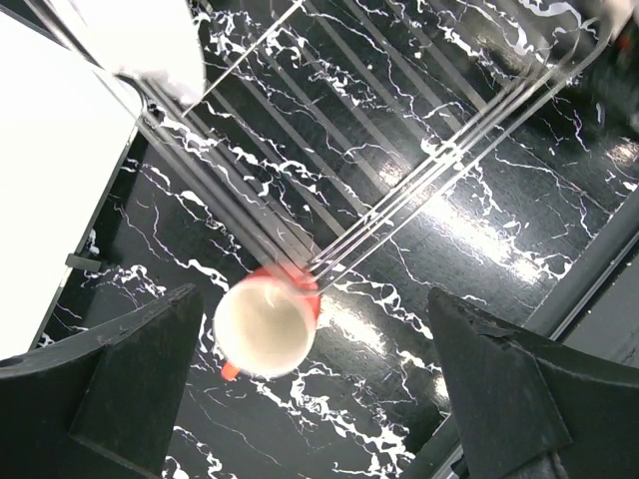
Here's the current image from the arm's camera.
distance from camera to the spot at pixel (26, 307): 384 mm.
the spot at pixel (483, 197) camera range: 398 mm.
deeper object, the spot at pixel (309, 337) vs the spot at pixel (177, 435): The spot at pixel (177, 435).
estimated depth of the spot at pixel (411, 275): 410 mm.
the spot at pixel (258, 196) z-depth: 409 mm.
the spot at pixel (425, 39) camera range: 386 mm.
